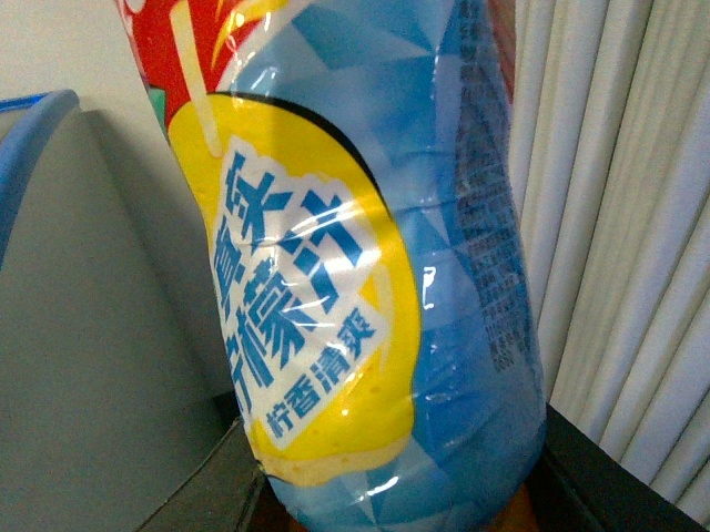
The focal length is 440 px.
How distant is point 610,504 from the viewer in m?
0.061

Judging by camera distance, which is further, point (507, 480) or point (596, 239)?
point (596, 239)

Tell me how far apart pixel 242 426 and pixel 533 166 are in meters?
0.375

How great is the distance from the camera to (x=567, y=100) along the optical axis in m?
0.333

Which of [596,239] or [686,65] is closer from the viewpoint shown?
[686,65]

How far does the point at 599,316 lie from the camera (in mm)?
372

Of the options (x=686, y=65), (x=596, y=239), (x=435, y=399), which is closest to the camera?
(x=435, y=399)

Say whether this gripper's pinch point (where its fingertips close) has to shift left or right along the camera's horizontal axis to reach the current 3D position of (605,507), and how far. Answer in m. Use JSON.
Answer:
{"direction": "right", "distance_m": 0.027}

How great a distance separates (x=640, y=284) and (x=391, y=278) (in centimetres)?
32.0

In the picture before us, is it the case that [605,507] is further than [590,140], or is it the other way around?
[590,140]

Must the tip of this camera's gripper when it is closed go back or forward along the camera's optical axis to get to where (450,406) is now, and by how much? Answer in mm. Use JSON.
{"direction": "back", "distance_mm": 41}

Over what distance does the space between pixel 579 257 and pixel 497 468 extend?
37.0 cm

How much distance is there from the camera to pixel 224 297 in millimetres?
71

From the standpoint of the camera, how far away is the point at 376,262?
6.0cm

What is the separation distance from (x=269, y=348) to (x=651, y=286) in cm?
32.5

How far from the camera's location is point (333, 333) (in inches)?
2.41

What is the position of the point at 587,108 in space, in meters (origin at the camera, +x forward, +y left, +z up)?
(0.329, -0.174, 0.123)

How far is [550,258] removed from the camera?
41.2cm

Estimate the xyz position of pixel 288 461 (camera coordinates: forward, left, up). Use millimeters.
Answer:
(63, 10, -27)

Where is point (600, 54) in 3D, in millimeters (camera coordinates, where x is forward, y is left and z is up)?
(305, -171, 151)

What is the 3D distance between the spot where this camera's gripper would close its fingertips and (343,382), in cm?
4.2

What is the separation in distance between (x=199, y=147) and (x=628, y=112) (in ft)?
1.103

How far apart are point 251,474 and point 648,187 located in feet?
1.072

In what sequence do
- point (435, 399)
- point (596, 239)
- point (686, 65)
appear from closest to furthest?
1. point (435, 399)
2. point (686, 65)
3. point (596, 239)

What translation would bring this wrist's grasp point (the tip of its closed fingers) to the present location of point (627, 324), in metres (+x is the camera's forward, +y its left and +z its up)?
(0.228, -0.196, -0.017)

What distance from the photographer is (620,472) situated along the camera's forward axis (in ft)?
0.219

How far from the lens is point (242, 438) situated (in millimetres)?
73
